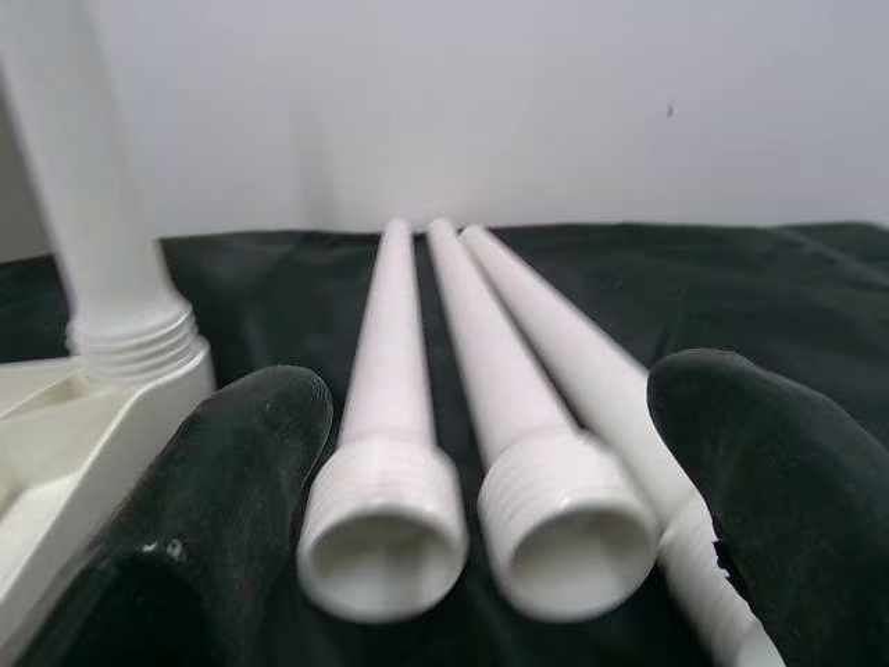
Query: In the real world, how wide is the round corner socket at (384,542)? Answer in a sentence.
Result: The round corner socket at (384,542) is approximately 5.1 centimetres in width.
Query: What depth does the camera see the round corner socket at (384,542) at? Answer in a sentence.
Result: Measured from the camera, the round corner socket at (384,542) is 19.5 centimetres away.
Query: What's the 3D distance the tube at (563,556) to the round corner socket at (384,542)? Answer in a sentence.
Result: Taking depth into account, the tube at (563,556) and the round corner socket at (384,542) are 6.2 centimetres apart.
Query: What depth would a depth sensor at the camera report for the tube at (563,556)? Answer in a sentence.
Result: The camera sees the tube at (563,556) at a depth of 19.2 centimetres.
